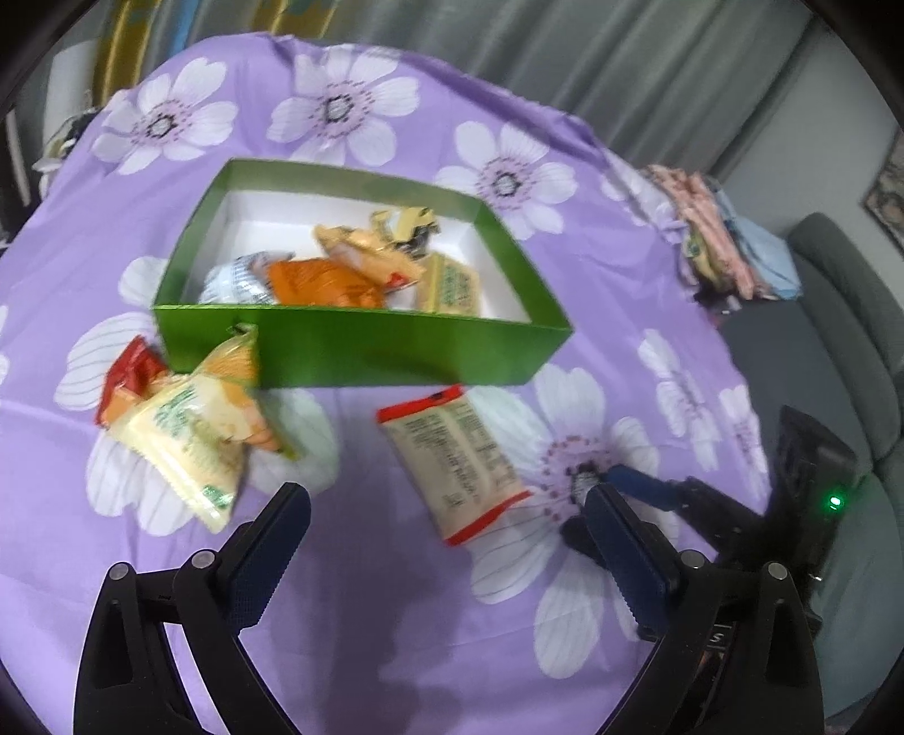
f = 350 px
Operator: To get to the green box located at x=259, y=205 in this view, which way must the red-yellow packet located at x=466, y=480 slide, left or right?
Robot: Left
Operator: To place the red-yellow packet at the green box located at x=259, y=205, would a person move it down or up in the picture?
Robot: Up
